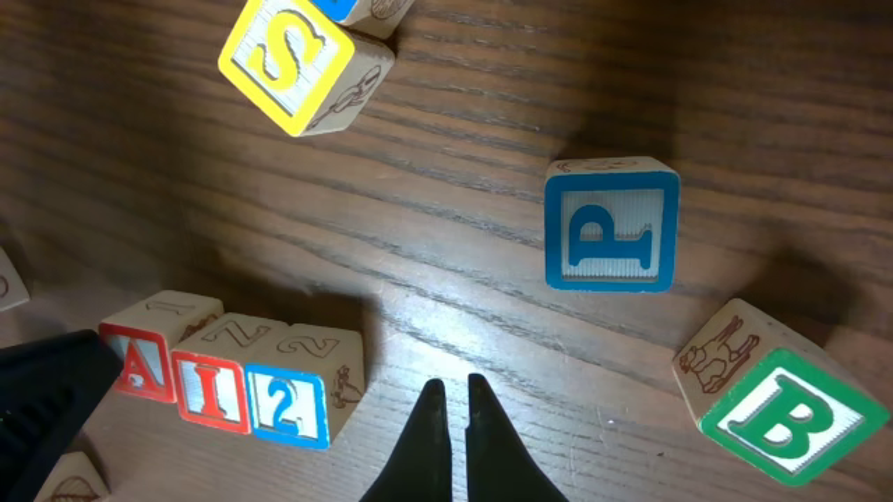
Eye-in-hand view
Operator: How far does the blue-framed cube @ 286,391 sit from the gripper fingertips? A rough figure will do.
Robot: 74 mm
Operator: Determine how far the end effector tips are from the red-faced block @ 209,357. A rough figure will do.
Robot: 97 mm
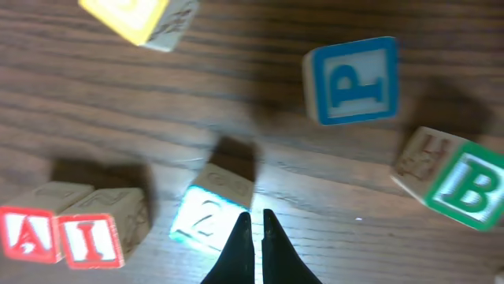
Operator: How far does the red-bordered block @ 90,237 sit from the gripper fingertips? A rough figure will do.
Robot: 82 mm
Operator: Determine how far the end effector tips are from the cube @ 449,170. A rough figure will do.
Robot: 82 mm
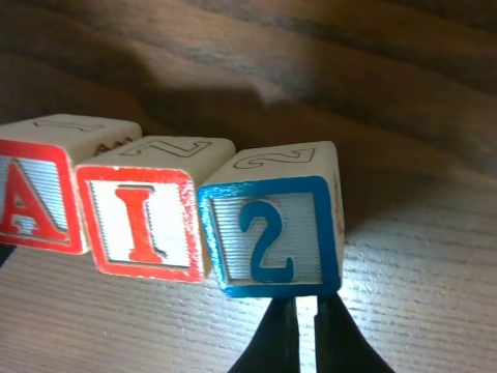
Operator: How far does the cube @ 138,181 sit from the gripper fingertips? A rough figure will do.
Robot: 54 mm
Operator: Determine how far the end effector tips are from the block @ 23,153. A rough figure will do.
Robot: 78 mm
